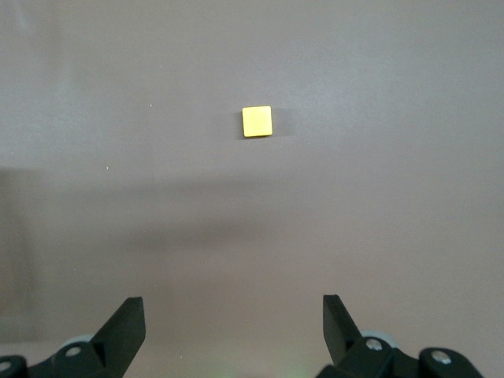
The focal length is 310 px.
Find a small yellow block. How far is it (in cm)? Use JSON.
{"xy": [257, 125], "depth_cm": 54.3}
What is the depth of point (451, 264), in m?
0.61
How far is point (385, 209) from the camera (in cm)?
59.8
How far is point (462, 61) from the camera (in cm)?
54.4
